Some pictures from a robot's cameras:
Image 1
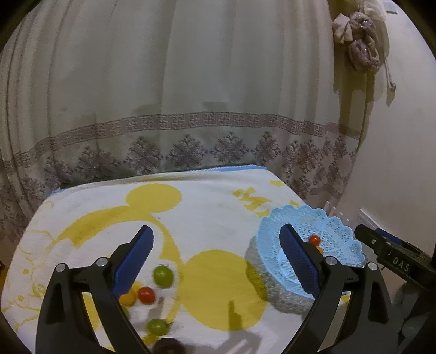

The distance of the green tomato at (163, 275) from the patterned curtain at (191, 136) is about 42.8 centimetres.
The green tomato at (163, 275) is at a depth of 21.3 centimetres.
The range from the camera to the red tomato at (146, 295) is 18.5 centimetres.
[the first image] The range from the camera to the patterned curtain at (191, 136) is 53.3 centimetres.
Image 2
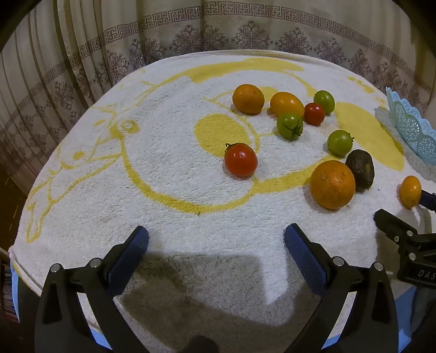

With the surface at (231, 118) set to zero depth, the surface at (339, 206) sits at -8.5 centimetres.
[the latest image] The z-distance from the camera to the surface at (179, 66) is 31.4 centimetres.
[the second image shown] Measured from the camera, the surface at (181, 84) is 24.6 centimetres away.
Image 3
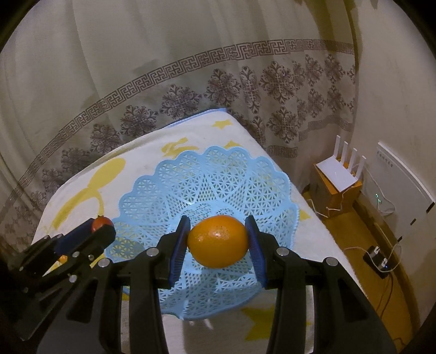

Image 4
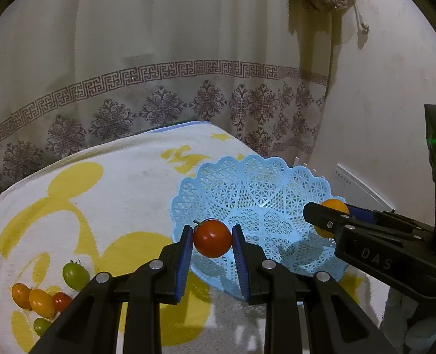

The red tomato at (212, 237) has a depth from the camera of 11.3 centimetres.
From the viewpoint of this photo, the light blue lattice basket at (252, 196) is 26.9 centimetres away.
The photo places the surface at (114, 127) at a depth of 44.2 centimetres.
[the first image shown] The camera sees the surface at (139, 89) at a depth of 40.4 centimetres.
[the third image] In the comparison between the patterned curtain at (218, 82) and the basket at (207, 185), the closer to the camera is the basket.
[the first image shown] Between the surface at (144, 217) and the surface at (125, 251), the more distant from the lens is the surface at (144, 217).
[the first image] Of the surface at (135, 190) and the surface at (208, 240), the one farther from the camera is the surface at (135, 190).
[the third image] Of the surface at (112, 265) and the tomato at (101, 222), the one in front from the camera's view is the surface at (112, 265).
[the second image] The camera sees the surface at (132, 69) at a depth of 42.0 centimetres.
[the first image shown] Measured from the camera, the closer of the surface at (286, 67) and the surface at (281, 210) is the surface at (281, 210).
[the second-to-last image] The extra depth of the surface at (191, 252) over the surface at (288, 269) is 4.2 centimetres.
